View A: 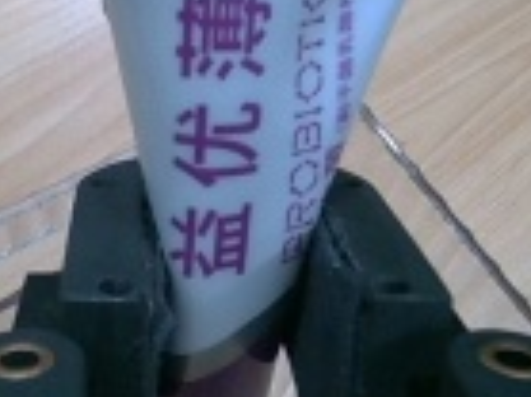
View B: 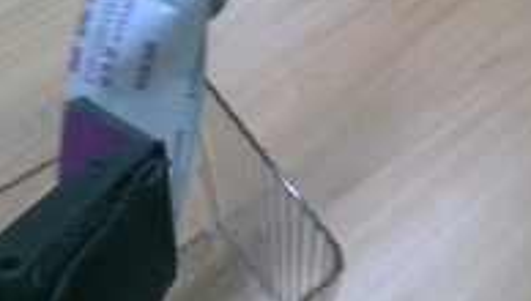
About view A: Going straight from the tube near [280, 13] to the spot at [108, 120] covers 0.21 m.
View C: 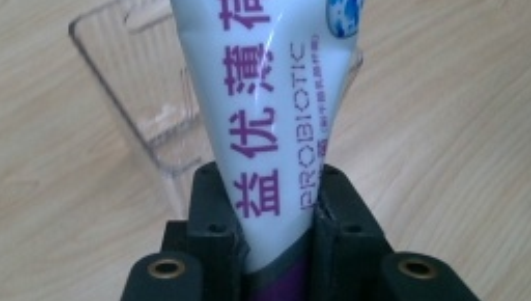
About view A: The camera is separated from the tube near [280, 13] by 0.07 m.
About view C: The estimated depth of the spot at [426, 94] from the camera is 0.34 m.
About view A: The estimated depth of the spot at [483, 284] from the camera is 0.13 m.
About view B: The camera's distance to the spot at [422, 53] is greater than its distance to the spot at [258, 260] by 0.08 m.
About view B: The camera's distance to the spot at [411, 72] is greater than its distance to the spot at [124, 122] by 0.15 m.
